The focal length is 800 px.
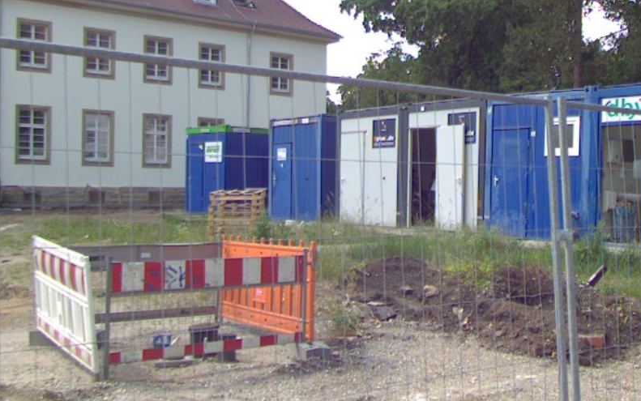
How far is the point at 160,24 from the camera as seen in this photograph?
1570 inches

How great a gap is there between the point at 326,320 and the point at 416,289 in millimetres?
1487

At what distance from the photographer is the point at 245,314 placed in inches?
367

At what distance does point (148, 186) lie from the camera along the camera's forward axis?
130 ft

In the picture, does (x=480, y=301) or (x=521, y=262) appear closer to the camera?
(x=480, y=301)

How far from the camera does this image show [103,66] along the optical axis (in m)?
38.5

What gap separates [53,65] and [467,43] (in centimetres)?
3655

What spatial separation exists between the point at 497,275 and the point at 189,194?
17562 millimetres

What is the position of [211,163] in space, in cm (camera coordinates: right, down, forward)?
(-343, -113, 2560)

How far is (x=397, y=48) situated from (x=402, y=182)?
51.9m

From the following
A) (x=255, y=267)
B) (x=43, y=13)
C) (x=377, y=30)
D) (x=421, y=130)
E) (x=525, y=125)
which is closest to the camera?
(x=255, y=267)

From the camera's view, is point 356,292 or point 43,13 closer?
point 356,292

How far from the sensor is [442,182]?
55.0 feet

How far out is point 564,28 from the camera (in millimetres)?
37885

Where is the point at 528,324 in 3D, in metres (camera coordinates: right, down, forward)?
(2.26, 1.29, 8.62)

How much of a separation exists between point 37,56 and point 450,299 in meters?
31.4

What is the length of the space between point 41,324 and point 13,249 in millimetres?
10284

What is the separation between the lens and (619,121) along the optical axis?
13.5 m

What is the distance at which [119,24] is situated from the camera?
38.6 meters

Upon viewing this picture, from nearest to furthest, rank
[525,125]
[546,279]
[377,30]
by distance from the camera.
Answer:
[546,279], [525,125], [377,30]

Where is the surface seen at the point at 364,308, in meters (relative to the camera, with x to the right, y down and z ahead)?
(0.56, 1.29, 9.99)

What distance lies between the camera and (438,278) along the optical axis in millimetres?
11122

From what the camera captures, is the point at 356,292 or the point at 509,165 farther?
the point at 509,165
